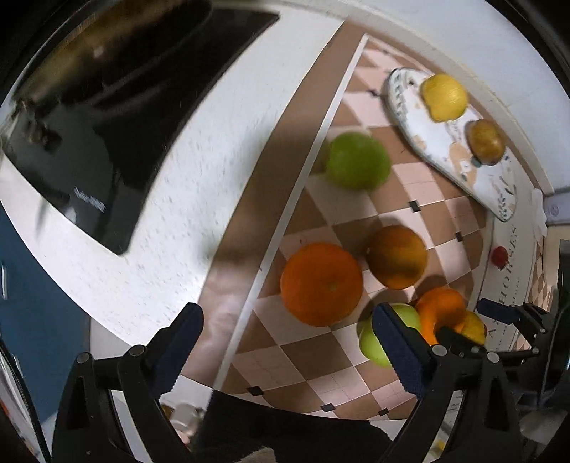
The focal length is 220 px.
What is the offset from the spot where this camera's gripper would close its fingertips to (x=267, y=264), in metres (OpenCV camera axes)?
(-0.015, -0.016, 0.050)

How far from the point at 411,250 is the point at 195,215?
17.7 centimetres

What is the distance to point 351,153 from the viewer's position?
0.472ft

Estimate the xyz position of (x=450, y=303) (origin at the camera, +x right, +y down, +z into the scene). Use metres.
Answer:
(0.150, 0.057, 0.154)

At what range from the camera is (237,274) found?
17.7 cm

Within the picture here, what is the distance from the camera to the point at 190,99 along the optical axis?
0.578ft

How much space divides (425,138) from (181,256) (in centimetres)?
28.4

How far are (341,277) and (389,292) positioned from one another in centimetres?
8.2

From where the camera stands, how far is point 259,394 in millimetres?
174

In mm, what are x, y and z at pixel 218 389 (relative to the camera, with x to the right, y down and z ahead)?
(-66, 144, 170)

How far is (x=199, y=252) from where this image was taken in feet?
0.57

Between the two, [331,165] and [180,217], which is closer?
[331,165]

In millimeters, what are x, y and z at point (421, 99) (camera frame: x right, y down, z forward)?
(175, -184, 196)

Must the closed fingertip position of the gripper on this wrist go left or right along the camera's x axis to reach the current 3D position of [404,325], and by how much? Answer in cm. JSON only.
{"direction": "right", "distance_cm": 5.4}

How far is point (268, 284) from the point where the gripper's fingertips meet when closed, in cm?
5.1

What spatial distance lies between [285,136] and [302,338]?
18.4 cm

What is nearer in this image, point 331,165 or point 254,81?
point 331,165

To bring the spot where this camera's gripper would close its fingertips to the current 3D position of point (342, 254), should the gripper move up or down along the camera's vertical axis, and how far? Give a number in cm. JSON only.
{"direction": "up", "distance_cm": 2.6}

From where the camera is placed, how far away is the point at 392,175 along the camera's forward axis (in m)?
0.19

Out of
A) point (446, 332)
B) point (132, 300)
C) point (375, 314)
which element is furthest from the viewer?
point (132, 300)

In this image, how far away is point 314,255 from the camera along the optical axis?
0.492 ft

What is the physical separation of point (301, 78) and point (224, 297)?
9.36 inches

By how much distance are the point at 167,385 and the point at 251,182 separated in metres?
0.16

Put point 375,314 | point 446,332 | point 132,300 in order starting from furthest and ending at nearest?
point 132,300
point 446,332
point 375,314

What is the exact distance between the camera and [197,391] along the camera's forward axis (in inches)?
6.66

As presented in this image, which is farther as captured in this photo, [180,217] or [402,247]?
[180,217]

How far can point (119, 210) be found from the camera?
166 millimetres
